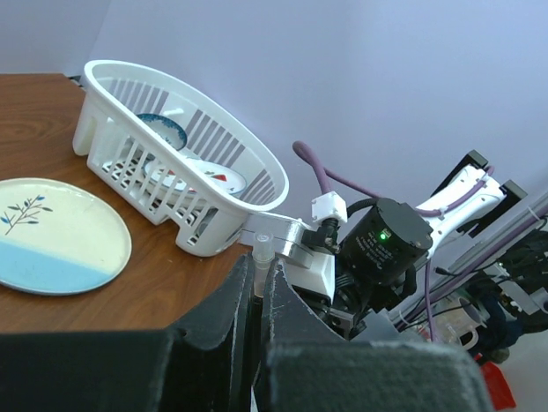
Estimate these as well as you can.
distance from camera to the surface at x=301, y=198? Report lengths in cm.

approximately 85.4 centimeters

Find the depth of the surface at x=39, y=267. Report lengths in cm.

approximately 43.0 centimeters

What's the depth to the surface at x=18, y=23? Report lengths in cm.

approximately 64.9 centimeters

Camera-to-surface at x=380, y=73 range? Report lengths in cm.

approximately 71.0 centimeters

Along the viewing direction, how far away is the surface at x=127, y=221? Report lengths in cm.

approximately 59.0 centimeters

